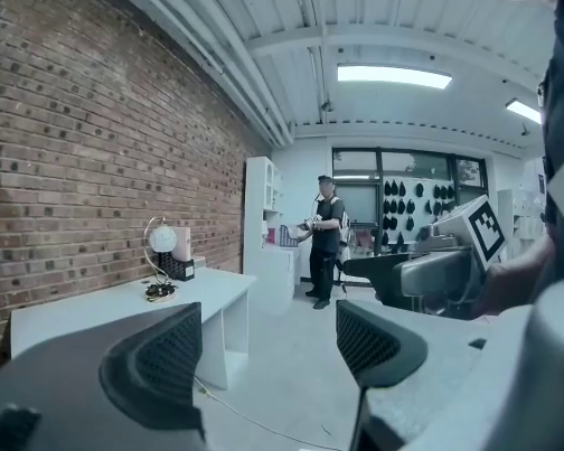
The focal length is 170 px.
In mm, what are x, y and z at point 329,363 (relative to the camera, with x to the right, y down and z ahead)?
(400, 1109, 1130)

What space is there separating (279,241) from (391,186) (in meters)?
2.407

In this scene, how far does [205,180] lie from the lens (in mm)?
1396

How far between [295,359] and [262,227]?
1.408 m

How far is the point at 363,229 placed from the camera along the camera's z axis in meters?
3.050

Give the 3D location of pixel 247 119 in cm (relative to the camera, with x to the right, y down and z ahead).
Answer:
(-45.3, -147.5, 206.8)

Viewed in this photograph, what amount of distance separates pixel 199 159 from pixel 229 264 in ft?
3.923

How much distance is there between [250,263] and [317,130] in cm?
256.9

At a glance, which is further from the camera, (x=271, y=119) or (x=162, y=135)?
(x=271, y=119)

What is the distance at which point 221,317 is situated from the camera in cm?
77.4

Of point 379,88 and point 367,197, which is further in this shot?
point 367,197

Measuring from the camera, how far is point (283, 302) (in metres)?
1.960

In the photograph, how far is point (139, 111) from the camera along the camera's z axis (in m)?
0.688

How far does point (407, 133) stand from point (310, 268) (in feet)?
9.593

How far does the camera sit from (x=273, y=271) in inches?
77.87

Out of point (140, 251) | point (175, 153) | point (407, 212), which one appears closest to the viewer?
point (140, 251)

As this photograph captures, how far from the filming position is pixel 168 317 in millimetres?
60

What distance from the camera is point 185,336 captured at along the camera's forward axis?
6.5cm

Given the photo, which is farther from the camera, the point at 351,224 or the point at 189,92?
the point at 351,224

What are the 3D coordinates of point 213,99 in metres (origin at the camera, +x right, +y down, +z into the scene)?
(-0.652, -1.242, 1.333)

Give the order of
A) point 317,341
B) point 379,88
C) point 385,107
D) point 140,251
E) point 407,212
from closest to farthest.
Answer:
1. point 140,251
2. point 317,341
3. point 379,88
4. point 385,107
5. point 407,212

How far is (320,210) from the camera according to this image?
2.008m

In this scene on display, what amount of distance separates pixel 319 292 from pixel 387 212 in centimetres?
206.7
